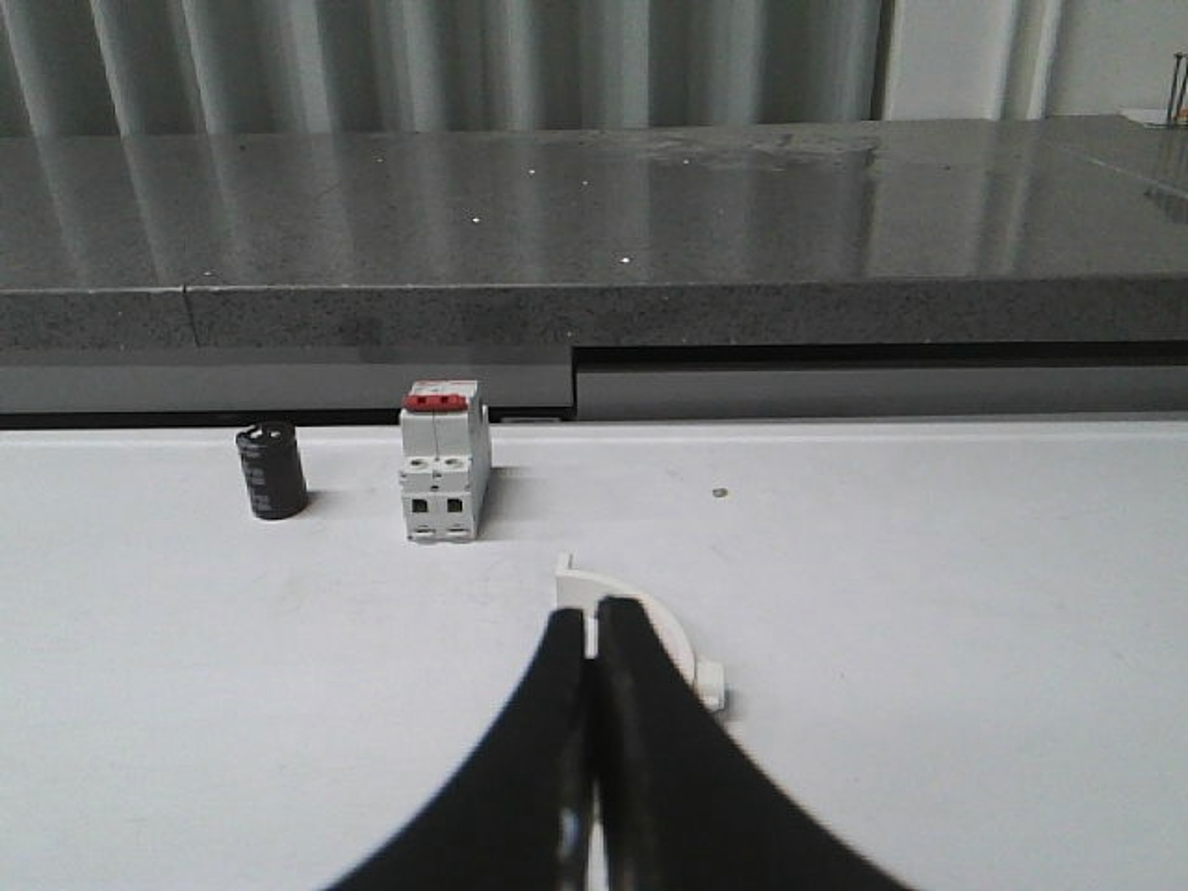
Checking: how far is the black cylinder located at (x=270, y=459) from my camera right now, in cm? Around 48.1 centimetres.
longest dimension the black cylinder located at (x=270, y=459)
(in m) Around 0.051 metres.
